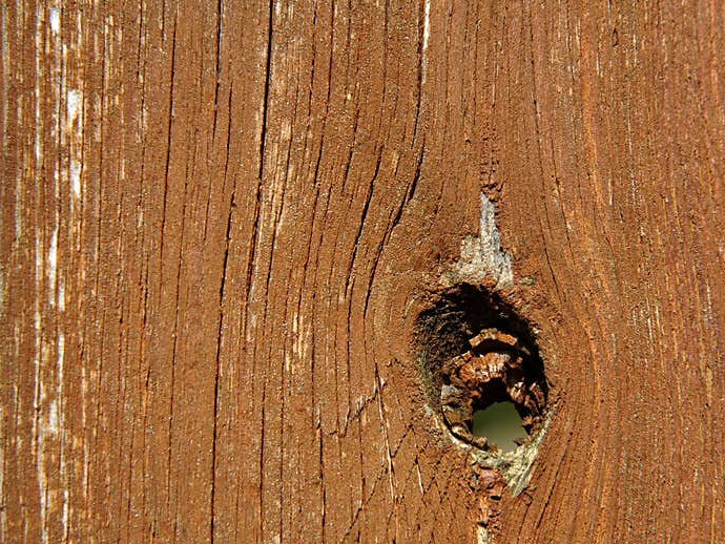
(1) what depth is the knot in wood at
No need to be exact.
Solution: 0.20 meters
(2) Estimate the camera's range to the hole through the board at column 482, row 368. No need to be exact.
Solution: 0.20 meters
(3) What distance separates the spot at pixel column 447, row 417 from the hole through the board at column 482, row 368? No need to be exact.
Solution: 0.01 meters
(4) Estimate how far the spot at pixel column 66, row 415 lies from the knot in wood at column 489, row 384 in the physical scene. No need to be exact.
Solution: 0.07 meters
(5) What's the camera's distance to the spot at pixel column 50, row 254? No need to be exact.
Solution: 0.20 meters
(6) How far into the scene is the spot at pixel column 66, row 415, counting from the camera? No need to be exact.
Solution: 0.20 meters
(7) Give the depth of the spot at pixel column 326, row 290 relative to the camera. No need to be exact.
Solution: 0.20 meters
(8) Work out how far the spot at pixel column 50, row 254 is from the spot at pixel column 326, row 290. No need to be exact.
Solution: 0.04 meters
